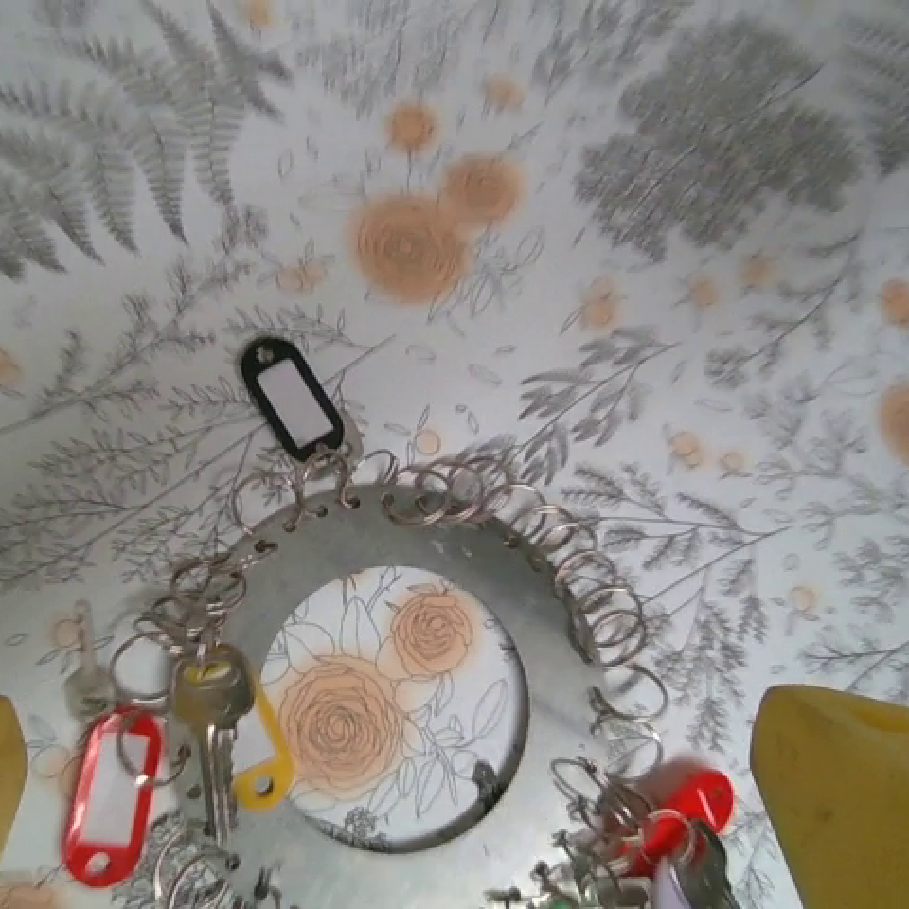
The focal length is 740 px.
* **the red-tagged key at [110, 809] left-right relation to gripper:** left
* **range to the red-tagged key at [110, 809]:** 214 mm
* **Hand cam up/down from the gripper axis for the red-tagged key at [110, 809]:** down
